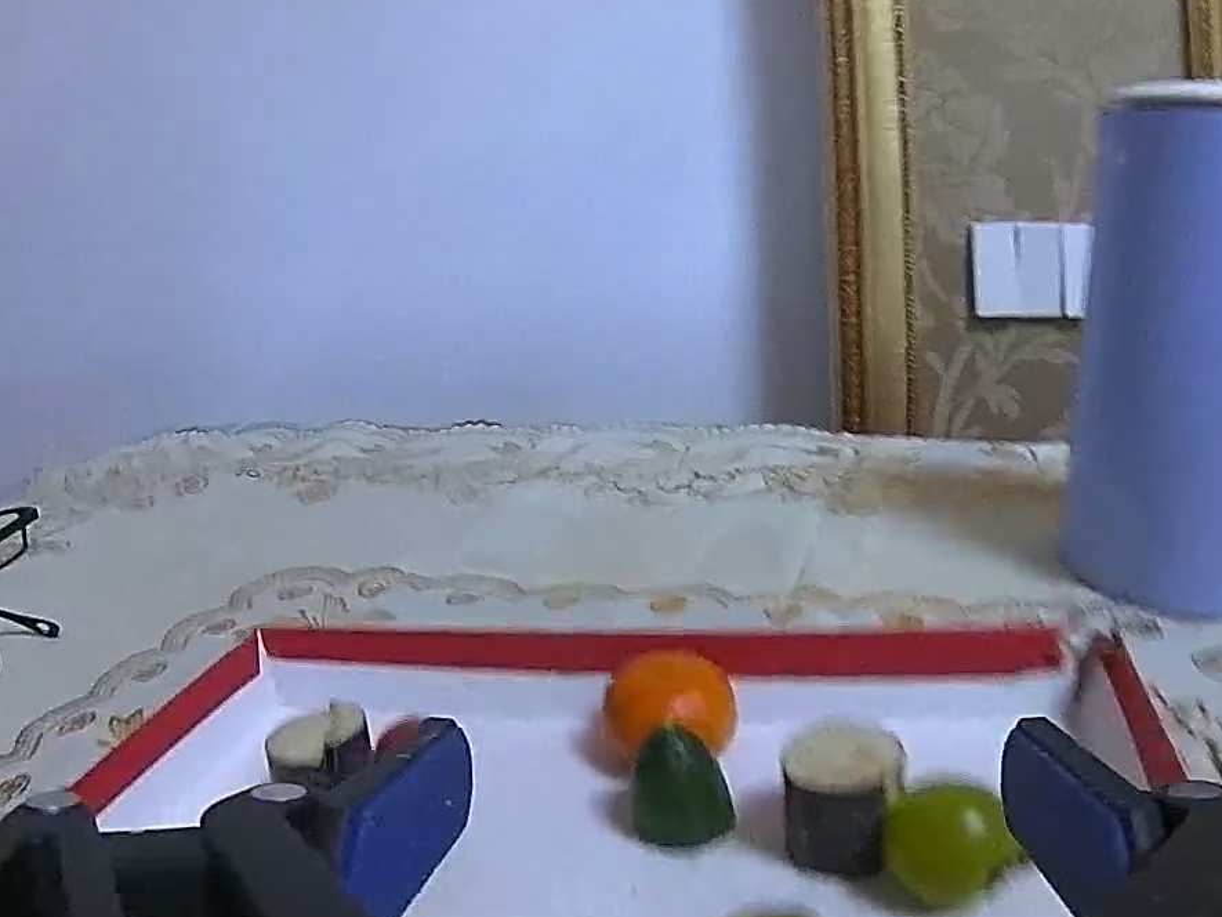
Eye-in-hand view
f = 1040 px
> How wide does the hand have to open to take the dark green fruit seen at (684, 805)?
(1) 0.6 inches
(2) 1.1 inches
(2) 1.1 inches
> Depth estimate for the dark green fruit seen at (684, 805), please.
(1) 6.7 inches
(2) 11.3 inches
(2) 11.3 inches
